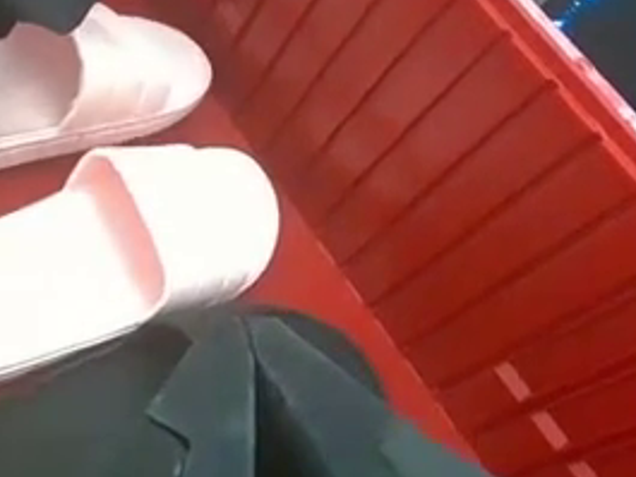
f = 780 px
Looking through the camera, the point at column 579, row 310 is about 431mm away.
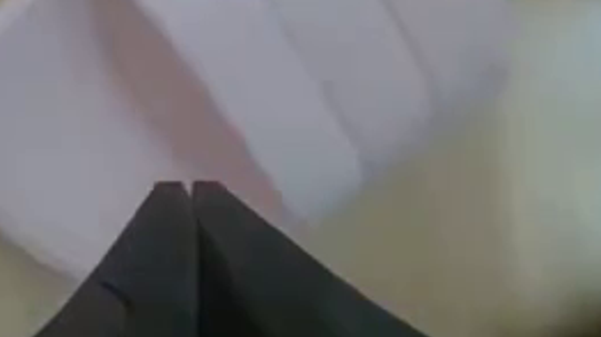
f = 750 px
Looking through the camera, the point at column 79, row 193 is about 200mm away.
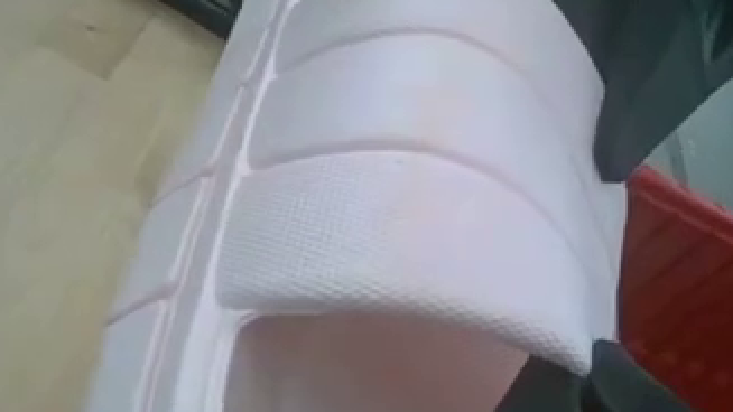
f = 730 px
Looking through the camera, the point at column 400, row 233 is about 100mm away.
